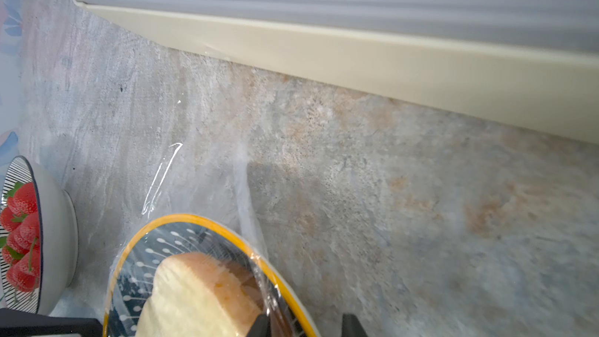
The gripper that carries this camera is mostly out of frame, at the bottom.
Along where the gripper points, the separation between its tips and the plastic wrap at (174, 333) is 1.8 cm.
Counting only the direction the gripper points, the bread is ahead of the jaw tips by 1.6 cm.
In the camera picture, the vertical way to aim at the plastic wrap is down.
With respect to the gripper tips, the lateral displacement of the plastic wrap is 7.0 cm left.
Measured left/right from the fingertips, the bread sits 5.3 cm left.
